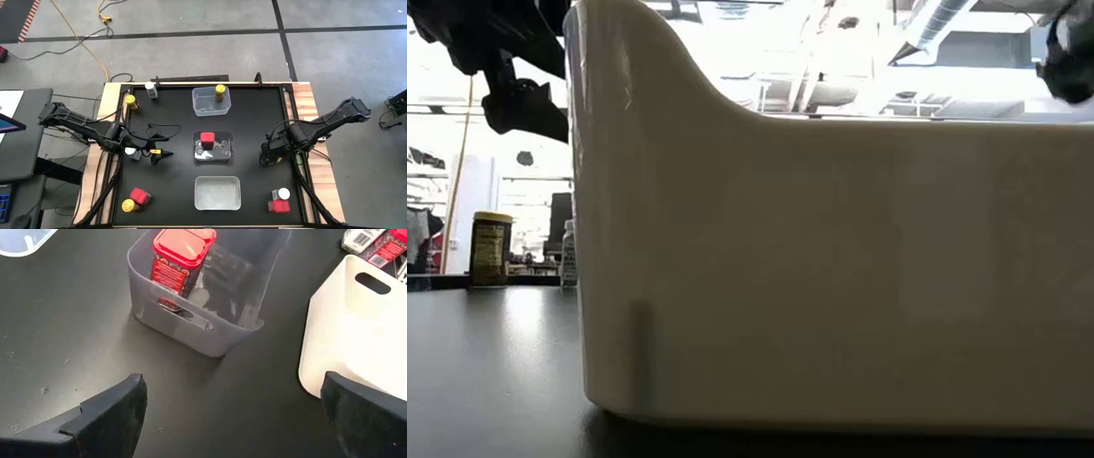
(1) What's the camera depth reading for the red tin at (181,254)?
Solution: 22.9 centimetres
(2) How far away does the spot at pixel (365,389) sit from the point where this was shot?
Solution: 8.3 centimetres
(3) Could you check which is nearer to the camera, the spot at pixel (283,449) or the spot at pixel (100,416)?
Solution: the spot at pixel (100,416)
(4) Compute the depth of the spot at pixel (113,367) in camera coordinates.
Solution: 25.2 centimetres
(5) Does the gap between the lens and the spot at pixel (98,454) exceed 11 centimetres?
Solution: nope
